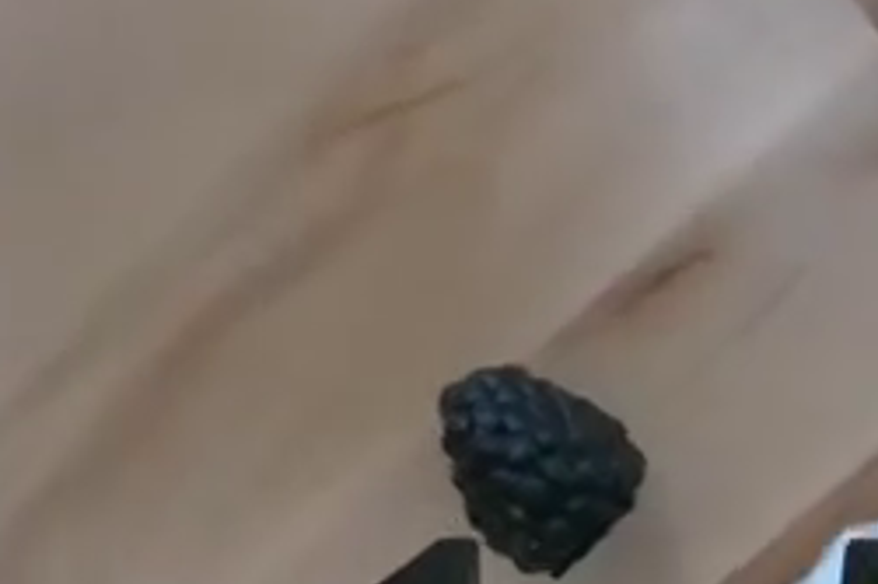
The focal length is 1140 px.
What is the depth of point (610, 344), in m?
0.155
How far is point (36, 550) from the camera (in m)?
0.147
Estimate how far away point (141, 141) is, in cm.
13.9
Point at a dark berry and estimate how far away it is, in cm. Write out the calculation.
Location: (550, 466)
Opposite edges: (455, 385), (603, 533)
Size in pixels = √((603 − 455)² + (533 − 385)²) = 209 px
Real size ≈ 2.7 cm
Depth = focal length × real size / size in pixels = 1140 × 2.7 / 209 = 14.7 cm
